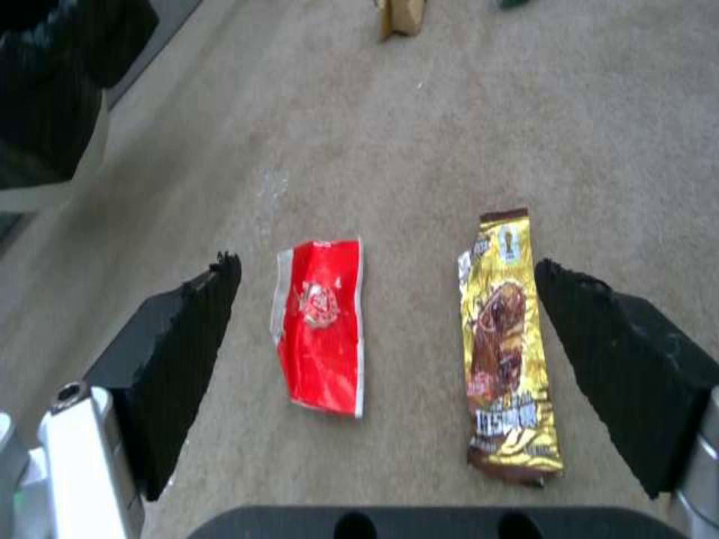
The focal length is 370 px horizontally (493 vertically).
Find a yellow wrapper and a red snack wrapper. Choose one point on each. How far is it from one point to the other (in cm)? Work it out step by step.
Yellow wrapper: at (513, 446), depth ≈ 30.2 cm
Red snack wrapper: at (315, 324), depth ≈ 36.4 cm
Gap in the image plane ≈ 18.4 cm
Depth gap = 36.4 − 30.2 = 6.2 cm
Distance = √(gap in the image plane² + depth gap²) = √(18.4² + 6.2²) = 19.4 cm
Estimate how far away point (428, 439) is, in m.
0.333
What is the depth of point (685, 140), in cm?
40.7
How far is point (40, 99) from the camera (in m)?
0.366
